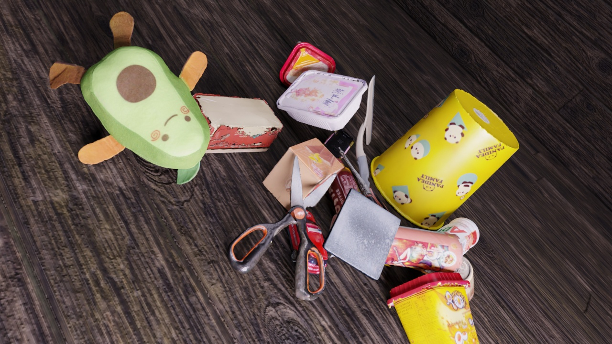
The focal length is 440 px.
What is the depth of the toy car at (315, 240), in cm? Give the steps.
Opposite edges: (306, 211), (318, 271)
True size parallel to the image plane ≈ 9.8 cm
Size in pixels = √((318 − 306)² + (271 − 211)²) = 61 px
Distance from the camera = focal length × true size / size in pixels = 440 × 9.8 / 61 = 70.7 cm
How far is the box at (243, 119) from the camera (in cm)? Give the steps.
Opposite edges: (193, 95), (282, 127)
True size parallel to the image plane ≈ 16.9 cm
Size in pixels = √((282 − 193)² + (127 − 95)²) = 95 px
Distance from the camera = focal length × true size / size in pixels = 440 × 16.9 / 95 = 78.3 cm
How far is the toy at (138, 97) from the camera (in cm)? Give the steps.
Opposite edges: (117, 13), (187, 182)
True size parallel to the image plane ≈ 25.6 cm
Size in pixels = √((187 − 117)² + (182 − 13)²) = 183 px
Distance from the camera = focal length × true size / size in pixels = 440 × 25.6 / 183 = 61.6 cm
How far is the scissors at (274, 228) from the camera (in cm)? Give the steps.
Opposite edges: (295, 156), (243, 272)
True size parallel to the image plane ≈ 18.8 cm
Size in pixels = √((295 − 243)² + (272 − 156)²) = 127 px
Distance from the camera = focal length × true size / size in pixels = 440 × 18.8 / 127 = 65.1 cm
